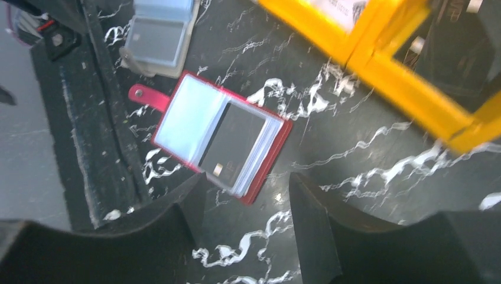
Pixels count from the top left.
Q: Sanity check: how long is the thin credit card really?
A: 0.081 m
